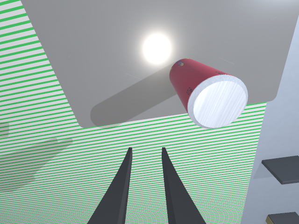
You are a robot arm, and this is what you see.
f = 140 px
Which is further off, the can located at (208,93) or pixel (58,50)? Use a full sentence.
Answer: Ranking the can located at (208,93) and pixel (58,50) by depth, the farther comes out as pixel (58,50).
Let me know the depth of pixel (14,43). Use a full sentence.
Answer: Along the camera's viewing axis, pixel (14,43) is 21.7 cm out.
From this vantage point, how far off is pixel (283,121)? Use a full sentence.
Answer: Pixel (283,121) is at a depth of 122.0 cm.
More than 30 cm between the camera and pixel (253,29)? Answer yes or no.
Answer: no
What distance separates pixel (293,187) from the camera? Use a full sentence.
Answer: Pixel (293,187) lies at roughly 164.1 cm from the camera.
